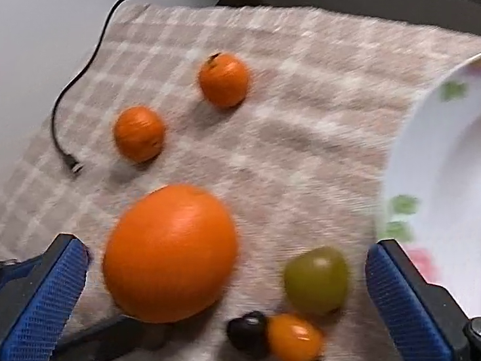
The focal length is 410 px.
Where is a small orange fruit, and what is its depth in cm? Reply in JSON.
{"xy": [222, 75], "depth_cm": 27.3}
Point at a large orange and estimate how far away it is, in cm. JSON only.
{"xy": [171, 251], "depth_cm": 17.7}
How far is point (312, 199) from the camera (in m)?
0.221
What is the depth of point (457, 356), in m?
0.061
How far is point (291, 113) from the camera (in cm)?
26.0
